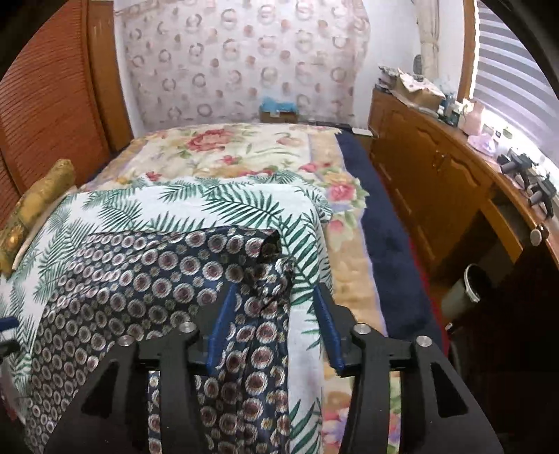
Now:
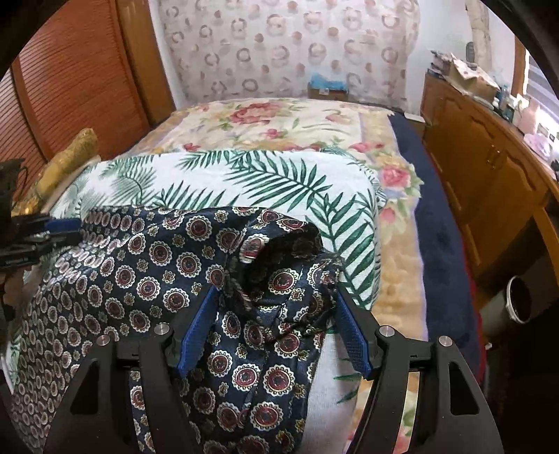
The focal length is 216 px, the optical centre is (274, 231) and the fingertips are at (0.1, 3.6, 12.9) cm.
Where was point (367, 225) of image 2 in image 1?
[310, 235]
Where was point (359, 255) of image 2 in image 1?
[306, 255]
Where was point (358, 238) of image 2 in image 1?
[305, 244]
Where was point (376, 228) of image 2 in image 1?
[320, 237]
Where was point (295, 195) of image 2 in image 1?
[257, 218]
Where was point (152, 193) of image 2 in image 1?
[142, 223]
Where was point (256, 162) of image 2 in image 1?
[225, 194]
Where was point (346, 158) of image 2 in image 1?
[294, 184]
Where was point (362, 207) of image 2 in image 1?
[306, 223]
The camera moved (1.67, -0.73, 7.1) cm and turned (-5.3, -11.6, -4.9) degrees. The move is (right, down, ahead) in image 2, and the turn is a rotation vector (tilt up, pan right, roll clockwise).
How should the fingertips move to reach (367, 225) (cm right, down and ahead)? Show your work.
In image 1: (310, 235)
Lens distortion: small
Corrected for the turn = (310, 235) rotated by (5.3, 11.6, 4.9) degrees = (358, 220)
Shift in x = 358 − 367 = -9 px, too small to triangulate
Estimated depth ≈ 15.6 cm
Right of the camera ≈ 7.2 cm
Down from the camera ≈ -0.5 cm
Offset = (right, down, depth) − fingertips = (7.2, -0.5, 15.6) − (0.1, 3.6, 12.9) = (7.1, -4.1, 2.7) cm
Between the fingers? no
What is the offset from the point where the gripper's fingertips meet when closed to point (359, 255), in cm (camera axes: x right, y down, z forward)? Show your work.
In image 1: (306, 255)
Lens distortion: small
Corrected for the turn = (306, 255) rotated by (5.3, 11.6, 4.9) degrees = (351, 240)
Shift in y = 240 − 255 = -15 px
Pixels from centre = 240 − 231 = 9 px
Depth = (focal length × move down − pixels from centre × move ahead) ÷ shift = (216 × (-0.73) − 9 × 7.1) ÷ (-15) = (-157.68 − 63.9) ÷ (-15) = -221.58 ÷ (-15) = 14.8 cm
Right of the camera ≈ 6.2 cm
Down from the camera ≈ 1.8 cm
Offset = (right, down, depth) − fingertips = (6.2, 1.8, 14.8) − (0.1, 3.6, 12.9) = (6.1, -1.8, 1.9) cm
Between the fingers? no
